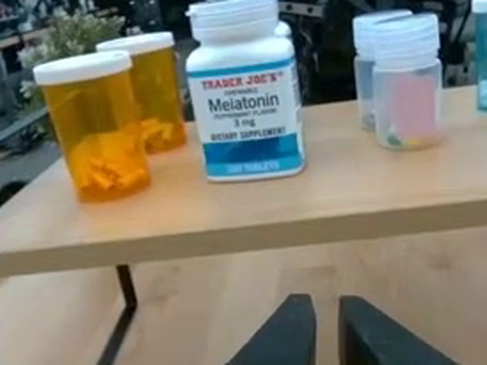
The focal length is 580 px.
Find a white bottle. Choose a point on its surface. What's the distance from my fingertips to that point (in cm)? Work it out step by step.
Where the fingertips would meet: pixel (322, 329), depth ~ 11.0 cm
White bottle: pixel (242, 89), depth ~ 26.1 cm
Ahead = object depth - fingertip depth = 26.1 - 11.0 = 15.1 cm
Right of the fingertips ~ -2.2 cm
Down from the fingertips ~ -8.2 cm
Total distance = sqrt(ahead**2 + right**2 + down**2) = sqrt(15.1**2 + (-2.2)**2 + (-8.2)**2) = 17.3 cm
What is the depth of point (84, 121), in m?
0.270
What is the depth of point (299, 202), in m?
0.249
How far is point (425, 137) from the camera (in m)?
0.283
